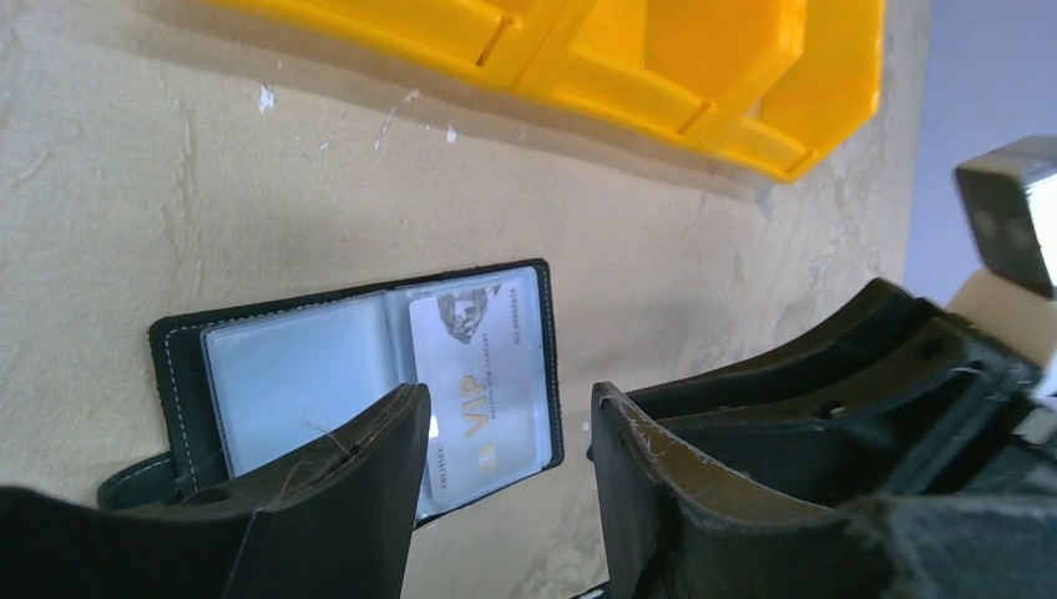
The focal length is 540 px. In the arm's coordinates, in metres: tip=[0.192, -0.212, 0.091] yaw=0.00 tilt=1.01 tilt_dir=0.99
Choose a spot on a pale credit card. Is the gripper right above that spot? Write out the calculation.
Pale credit card: at (475, 342)
Spot straight below the gripper: (390, 363)
Gap right in the image ≈ 0.038 m
Gap up in the image ≈ 0.006 m
Image right, in the arm's axes = (cos(yaw), sin(yaw)) = (cos(0.00), sin(0.00)) = (1.000, 0.000)
Image up, in the arm's axes = (-sin(yaw), cos(yaw)) = (0.000, 1.000)
Move = gap right · image right + gap up · image up = 0.038 · (1.000, 0.000) + 0.006 · (0.000, 1.000) = (0.038, 0.006) m
Target = tip + move = (0.192, -0.212) + (0.038, 0.006) = (0.230, -0.206) m
Distance to move = √(0.038² + 0.006²) = 0.038 m
Lined up (within 0.02 m)? 0.038 ≥ 0.02, so no
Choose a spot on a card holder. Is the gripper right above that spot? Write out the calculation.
Card holder: at (273, 368)
Spot straight below the gripper: (390, 363)
Gap right in the image ≈ -0.042 m
Gap up in the image ≈ 0.003 m
Image right, in the arm's axes = (cos(yaw), sin(yaw)) = (cos(0.00), sin(0.00)) = (1.000, 0.000)
Image up, in the arm's axes = (-sin(yaw), cos(yaw)) = (0.000, 1.000)
Move = gap right · image right + gap up · image up = -0.042 · (1.000, 0.000) + 0.003 · (0.000, 1.000) = (-0.042, 0.003) m
Target = tip + move = (0.192, -0.212) + (-0.042, 0.003) = (0.150, -0.209) m
Distance to move = √((-0.042)² + 0.003²) = 0.042 m
Lined up (within 0.02 m)? 0.042 ≥ 0.02, so no
